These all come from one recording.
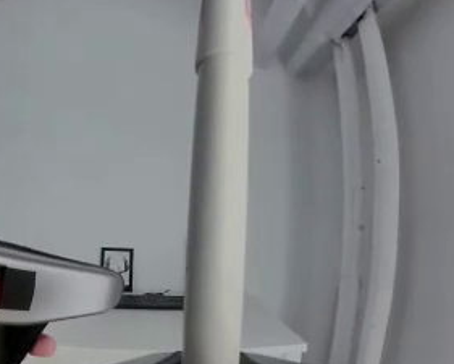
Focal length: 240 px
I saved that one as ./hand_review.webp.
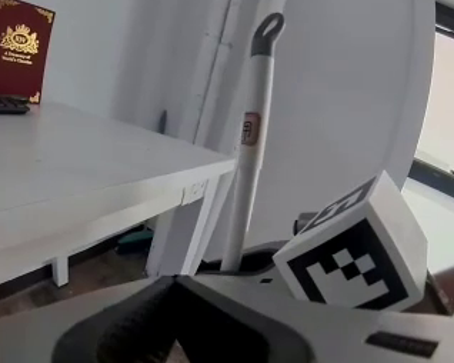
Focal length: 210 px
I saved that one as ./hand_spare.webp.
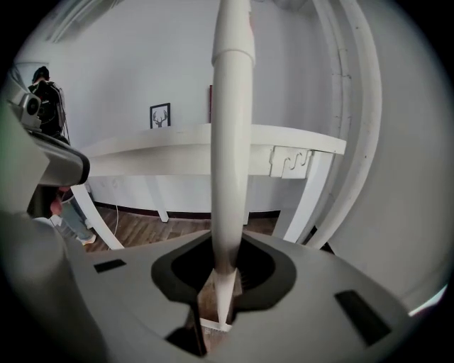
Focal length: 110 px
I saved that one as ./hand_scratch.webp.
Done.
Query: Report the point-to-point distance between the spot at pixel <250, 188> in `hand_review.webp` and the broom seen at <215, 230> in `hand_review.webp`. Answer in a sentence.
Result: The 3D distance between the spot at pixel <250, 188> in `hand_review.webp` and the broom seen at <215, 230> in `hand_review.webp` comes to 1.13 m.
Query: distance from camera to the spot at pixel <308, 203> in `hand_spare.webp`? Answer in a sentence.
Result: From where the picture was taken, the spot at pixel <308, 203> in `hand_spare.webp` is about 0.91 m away.
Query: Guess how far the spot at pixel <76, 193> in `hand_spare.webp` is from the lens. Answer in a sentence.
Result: The camera sees the spot at pixel <76, 193> in `hand_spare.webp` at a depth of 0.11 m.
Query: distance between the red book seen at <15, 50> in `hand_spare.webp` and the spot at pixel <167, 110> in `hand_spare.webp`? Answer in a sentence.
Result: The actual distance between the red book seen at <15, 50> in `hand_spare.webp` and the spot at pixel <167, 110> in `hand_spare.webp` is close to 0.76 m.
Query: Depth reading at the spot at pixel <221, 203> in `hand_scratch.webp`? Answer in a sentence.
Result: From where the picture was taken, the spot at pixel <221, 203> in `hand_scratch.webp` is about 0.06 m away.
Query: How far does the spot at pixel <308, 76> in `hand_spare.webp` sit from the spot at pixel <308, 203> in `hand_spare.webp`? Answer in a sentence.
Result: The direct distance between the spot at pixel <308, 203> in `hand_spare.webp` and the spot at pixel <308, 76> in `hand_spare.webp` works out to 0.51 m.
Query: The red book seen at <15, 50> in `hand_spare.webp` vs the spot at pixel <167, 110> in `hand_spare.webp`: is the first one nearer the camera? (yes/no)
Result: yes
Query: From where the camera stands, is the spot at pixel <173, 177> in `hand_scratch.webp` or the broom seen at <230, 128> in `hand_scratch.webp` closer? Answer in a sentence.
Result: Between the spot at pixel <173, 177> in `hand_scratch.webp` and the broom seen at <230, 128> in `hand_scratch.webp`, the lens is nearest to the broom seen at <230, 128> in `hand_scratch.webp`.
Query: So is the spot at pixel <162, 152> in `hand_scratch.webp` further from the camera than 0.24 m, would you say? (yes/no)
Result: no
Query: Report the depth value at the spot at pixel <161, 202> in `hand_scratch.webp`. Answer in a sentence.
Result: Looking through the camera, the spot at pixel <161, 202> in `hand_scratch.webp` is about 0.83 m away.
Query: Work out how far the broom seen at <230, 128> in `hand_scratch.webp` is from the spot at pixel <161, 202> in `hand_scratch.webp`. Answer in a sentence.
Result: The broom seen at <230, 128> in `hand_scratch.webp` and the spot at pixel <161, 202> in `hand_scratch.webp` are 1.00 m apart.
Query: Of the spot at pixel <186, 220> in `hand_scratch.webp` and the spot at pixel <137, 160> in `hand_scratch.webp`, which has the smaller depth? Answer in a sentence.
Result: Measured from the camera, the closer of the spot at pixel <186, 220> in `hand_scratch.webp` and the spot at pixel <137, 160> in `hand_scratch.webp` is the spot at pixel <137, 160> in `hand_scratch.webp`.
